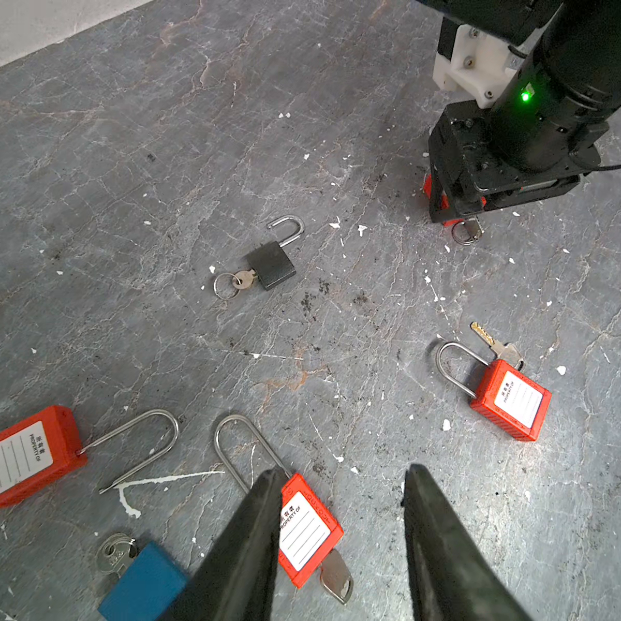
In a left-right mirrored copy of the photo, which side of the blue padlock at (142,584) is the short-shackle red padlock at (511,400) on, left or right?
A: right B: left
B
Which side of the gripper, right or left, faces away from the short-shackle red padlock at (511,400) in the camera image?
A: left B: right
A
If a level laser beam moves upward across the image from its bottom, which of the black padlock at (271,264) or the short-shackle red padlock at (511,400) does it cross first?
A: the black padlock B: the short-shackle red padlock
B
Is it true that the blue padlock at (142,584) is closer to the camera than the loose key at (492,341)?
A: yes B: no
A
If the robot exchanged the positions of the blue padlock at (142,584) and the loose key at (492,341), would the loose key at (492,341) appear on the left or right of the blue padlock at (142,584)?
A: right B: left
B
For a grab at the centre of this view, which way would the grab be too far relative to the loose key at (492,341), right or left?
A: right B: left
B
